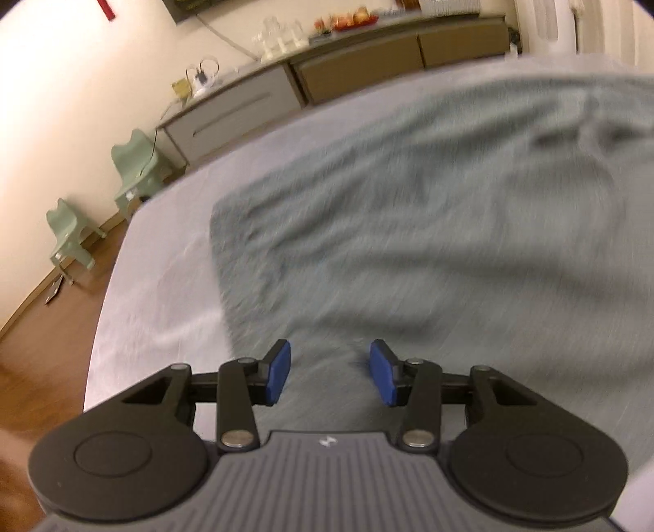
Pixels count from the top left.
| the spot at (x=237, y=436) z-depth | 6 cm. |
| direct distance the spot at (x=304, y=131)–the spot at (x=189, y=120) | 112 cm. |
| the spot at (x=220, y=46) distance from lens | 120 cm. |
| straight-line distance the spot at (x=388, y=502) to the spot at (x=166, y=237) | 40 cm. |
| depth of the spot at (x=399, y=332) | 17 cm. |
